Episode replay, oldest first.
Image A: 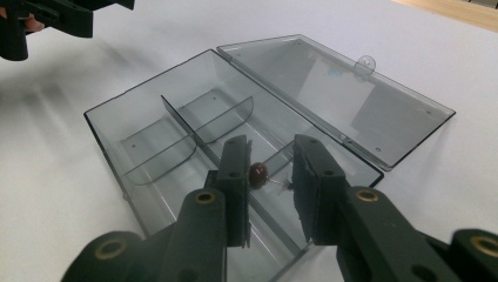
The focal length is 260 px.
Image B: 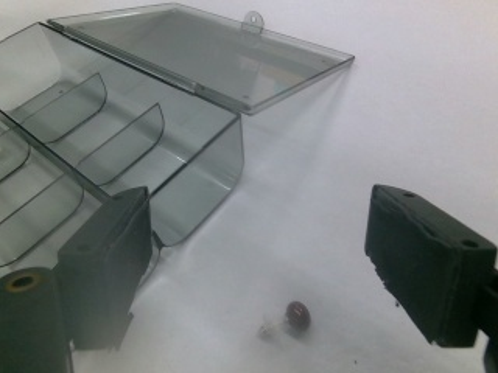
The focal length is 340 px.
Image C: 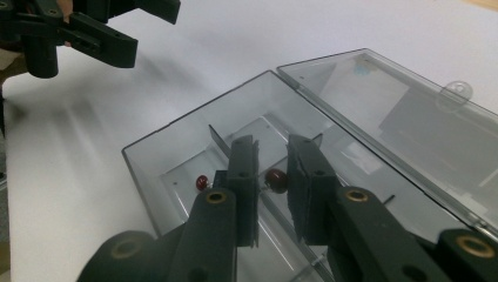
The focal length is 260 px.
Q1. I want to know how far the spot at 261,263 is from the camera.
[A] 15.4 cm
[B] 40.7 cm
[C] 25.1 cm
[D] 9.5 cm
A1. A

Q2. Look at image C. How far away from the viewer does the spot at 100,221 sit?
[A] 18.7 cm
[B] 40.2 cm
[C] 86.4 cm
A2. A

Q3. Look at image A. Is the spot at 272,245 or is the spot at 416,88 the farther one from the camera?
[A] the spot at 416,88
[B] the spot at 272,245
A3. A

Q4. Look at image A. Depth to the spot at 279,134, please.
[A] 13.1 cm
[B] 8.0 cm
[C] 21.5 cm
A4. C

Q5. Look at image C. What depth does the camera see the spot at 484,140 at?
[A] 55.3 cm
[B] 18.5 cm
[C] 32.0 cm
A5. B

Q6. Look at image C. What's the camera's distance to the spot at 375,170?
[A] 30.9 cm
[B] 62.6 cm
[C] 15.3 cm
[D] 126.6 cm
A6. C

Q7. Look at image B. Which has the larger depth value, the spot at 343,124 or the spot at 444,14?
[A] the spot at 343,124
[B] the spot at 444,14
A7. B

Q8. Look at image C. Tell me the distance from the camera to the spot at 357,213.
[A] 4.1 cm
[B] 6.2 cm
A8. B

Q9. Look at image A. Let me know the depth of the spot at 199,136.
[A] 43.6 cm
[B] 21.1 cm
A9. B

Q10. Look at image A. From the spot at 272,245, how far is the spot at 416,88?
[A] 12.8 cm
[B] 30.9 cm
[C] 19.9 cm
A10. C

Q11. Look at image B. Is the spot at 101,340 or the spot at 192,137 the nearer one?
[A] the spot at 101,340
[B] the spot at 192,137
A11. A

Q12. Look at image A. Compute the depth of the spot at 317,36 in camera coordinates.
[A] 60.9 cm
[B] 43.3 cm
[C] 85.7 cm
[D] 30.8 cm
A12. D

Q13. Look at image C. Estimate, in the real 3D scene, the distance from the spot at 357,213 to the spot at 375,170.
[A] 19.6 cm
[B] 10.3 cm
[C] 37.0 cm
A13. B

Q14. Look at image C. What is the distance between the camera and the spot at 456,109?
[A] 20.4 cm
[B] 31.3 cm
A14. A

